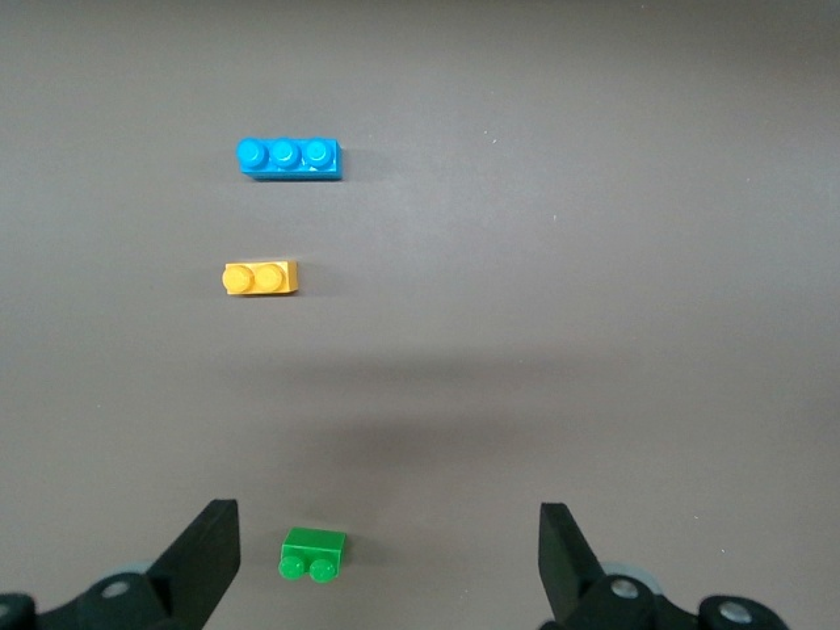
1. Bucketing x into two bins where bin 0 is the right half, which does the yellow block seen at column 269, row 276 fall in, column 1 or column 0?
column 1
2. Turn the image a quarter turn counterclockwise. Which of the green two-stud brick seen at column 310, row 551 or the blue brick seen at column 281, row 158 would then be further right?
the green two-stud brick
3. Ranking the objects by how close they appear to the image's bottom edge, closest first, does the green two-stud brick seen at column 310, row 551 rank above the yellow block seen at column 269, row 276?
yes
